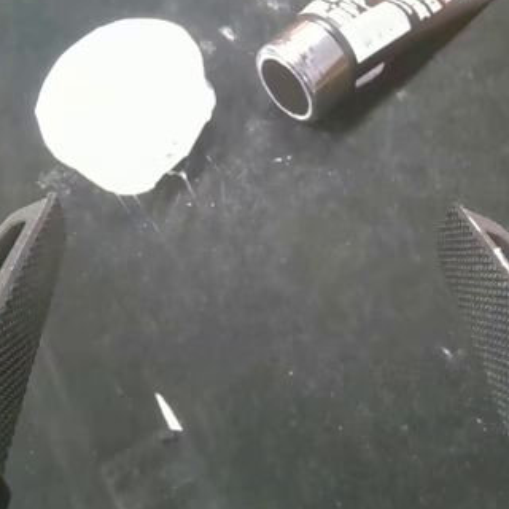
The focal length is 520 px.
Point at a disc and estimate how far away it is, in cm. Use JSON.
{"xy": [124, 102], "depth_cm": 30.0}
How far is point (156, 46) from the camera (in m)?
0.307
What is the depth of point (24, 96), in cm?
37.5
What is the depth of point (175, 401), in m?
0.262
